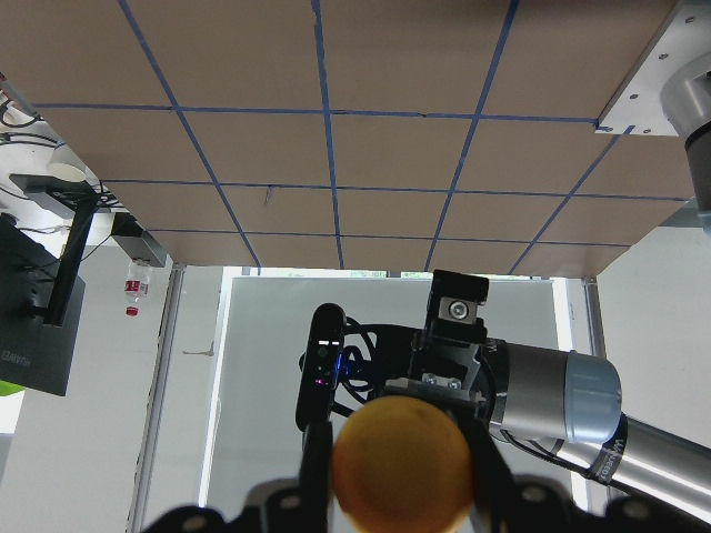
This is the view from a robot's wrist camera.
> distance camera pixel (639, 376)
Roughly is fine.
Around 254 centimetres.
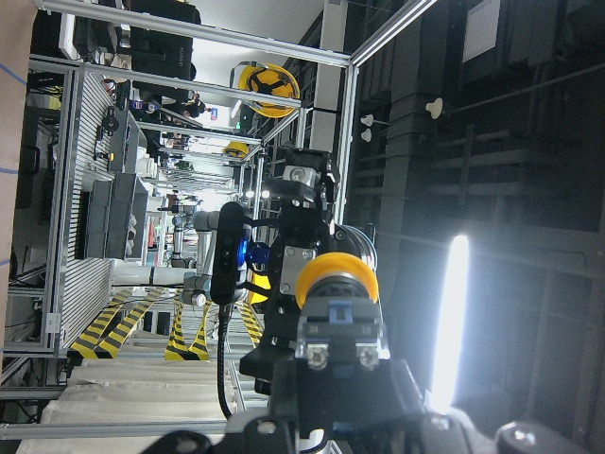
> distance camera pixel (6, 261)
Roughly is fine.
Around 114 centimetres.
